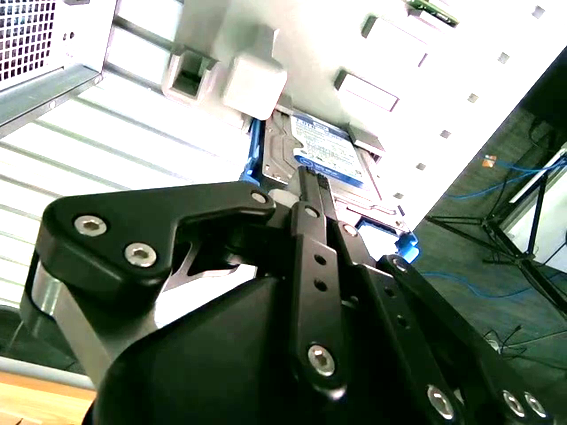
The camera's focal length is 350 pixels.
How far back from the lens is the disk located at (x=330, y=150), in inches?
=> Close to 10.6 inches.
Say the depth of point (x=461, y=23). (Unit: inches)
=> Somewhere near 10.4 inches.
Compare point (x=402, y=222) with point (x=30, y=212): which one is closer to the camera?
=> Point (x=402, y=222) sits closer.
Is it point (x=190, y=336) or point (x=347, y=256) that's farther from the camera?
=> Point (x=347, y=256), it's more distant.
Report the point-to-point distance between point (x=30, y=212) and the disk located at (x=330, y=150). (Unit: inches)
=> That's roughly 13.7 inches.
